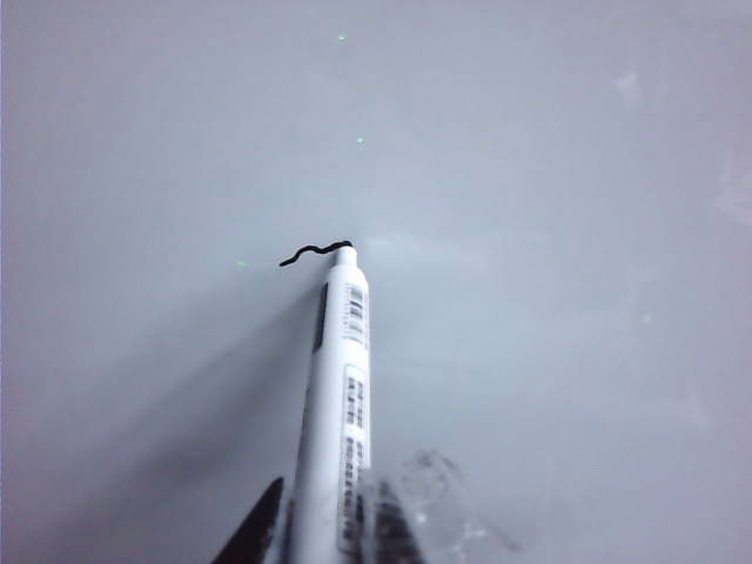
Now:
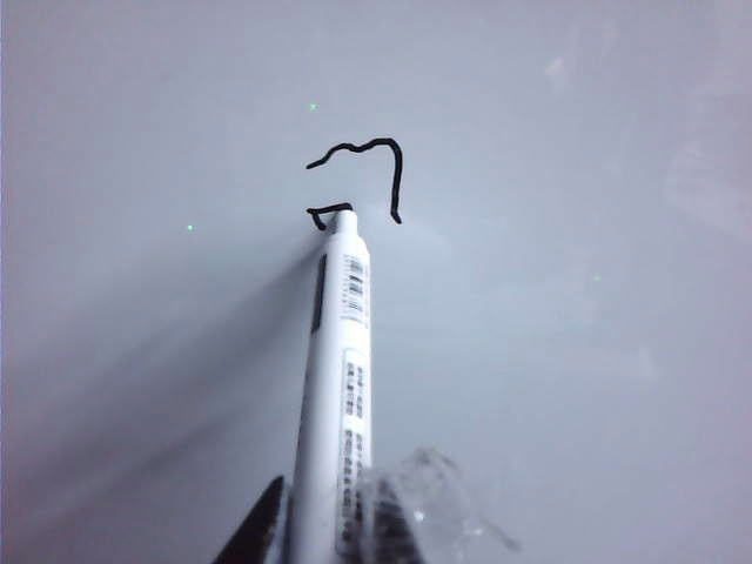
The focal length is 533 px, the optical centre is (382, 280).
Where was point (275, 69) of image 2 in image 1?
[250, 184]
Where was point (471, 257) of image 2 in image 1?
[426, 349]
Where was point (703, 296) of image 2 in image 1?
[645, 396]
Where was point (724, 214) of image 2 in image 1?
[658, 321]
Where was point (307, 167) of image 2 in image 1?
[279, 266]
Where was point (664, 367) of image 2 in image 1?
[613, 460]
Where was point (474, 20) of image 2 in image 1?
[415, 144]
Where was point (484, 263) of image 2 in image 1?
[438, 355]
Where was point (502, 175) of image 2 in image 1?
[448, 278]
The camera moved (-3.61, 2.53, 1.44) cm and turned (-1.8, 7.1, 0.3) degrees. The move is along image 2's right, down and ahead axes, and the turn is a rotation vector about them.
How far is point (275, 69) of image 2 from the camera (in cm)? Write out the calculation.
Match in image 1: (250, 184)
Lens distortion: small
Without the rotation = (250, 184) rotated by (1.8, -7.1, -0.3) degrees = (176, 163)
Shift in x = 176 - 275 = -99 px
Pixels from centre = 176 - 382 = -206 px
Depth = (focal length * move right - pixels from centre * move ahead) / shift = (533 * (-3.61) - (-206) * 1.44) / (-99) = (-1924.13 - (-296.64)) / (-99) = -1627.49 / (-99) = 16.4 cm
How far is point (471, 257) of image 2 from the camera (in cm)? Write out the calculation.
Match in image 1: (426, 349)
Lens distortion: small
Without the rotation = (426, 349) rotated by (1.8, -7.1, -0.3) degrees = (360, 332)
Shift in x = 360 - 471 = -111 px
Pixels from centre = 360 - 382 = -22 px
Depth = (focal length * move right - pixels from centre * move ahead) / shift = (533 * (-3.61) - (-22) * 1.44) / (-111) = (-1924.13 - (-31.68)) / (-111) = -1892.45 / (-111) = 17.0 cm
